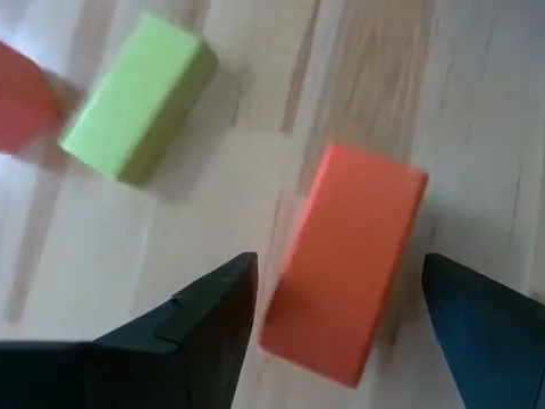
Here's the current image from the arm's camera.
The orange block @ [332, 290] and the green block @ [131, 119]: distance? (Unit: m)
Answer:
~0.094 m
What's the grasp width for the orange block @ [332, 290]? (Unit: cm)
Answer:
2.6 cm or so.
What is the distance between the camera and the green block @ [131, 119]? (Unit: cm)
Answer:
About 13.0 cm from the camera.
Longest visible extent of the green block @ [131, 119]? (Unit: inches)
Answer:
around 2.3 in
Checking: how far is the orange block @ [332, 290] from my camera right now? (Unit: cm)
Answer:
It's about 9.2 cm away.
